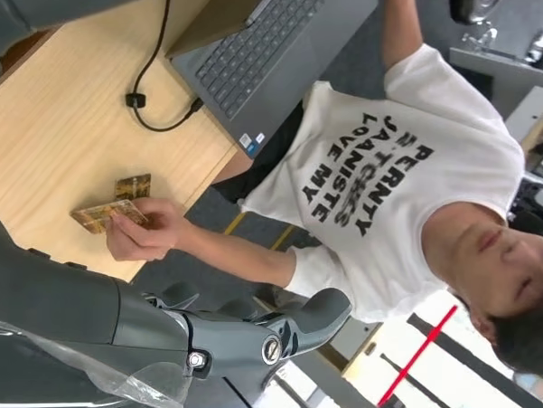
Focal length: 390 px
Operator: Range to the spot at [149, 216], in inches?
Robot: 20.2
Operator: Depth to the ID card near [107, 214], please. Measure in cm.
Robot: 47.1
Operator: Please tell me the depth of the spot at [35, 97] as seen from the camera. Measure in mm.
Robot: 373
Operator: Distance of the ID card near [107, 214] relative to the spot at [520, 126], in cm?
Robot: 261.9
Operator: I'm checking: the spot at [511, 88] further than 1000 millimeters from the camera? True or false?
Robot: True.
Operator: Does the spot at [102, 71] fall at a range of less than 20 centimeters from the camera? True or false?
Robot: False.
